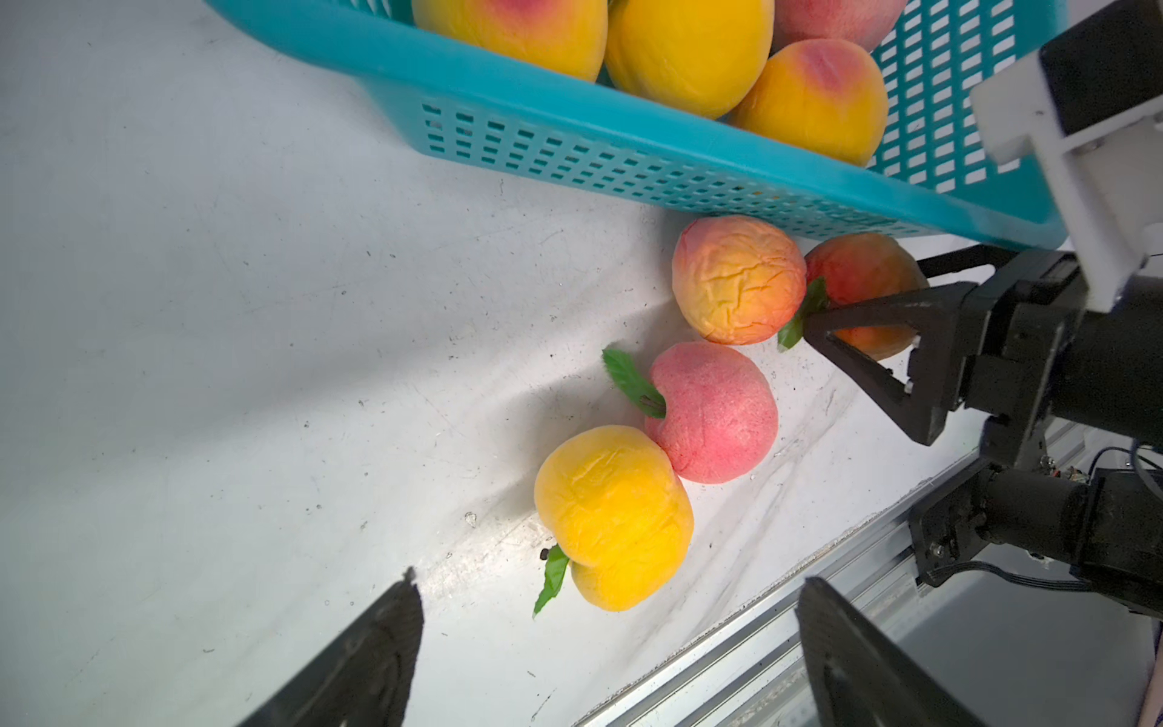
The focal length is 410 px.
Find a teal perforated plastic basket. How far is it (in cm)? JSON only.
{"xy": [478, 109], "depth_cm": 11.9}
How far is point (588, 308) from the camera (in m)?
0.237
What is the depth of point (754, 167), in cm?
14.9
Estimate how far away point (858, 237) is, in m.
0.217
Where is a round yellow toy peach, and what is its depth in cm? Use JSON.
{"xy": [551, 34], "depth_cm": 14.5}
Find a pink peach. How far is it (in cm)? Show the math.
Pixel: (716, 430)
Opposite edges: (706, 483), (719, 345)
Size in pixels = sqrt((719 - 706)**2 + (483 - 345)**2) = 139 px
Physical size ~ 6.6 cm
Distance from the camera = focal length * physical size / size in pixels = 410 * 6.6 / 139 = 19.5 cm
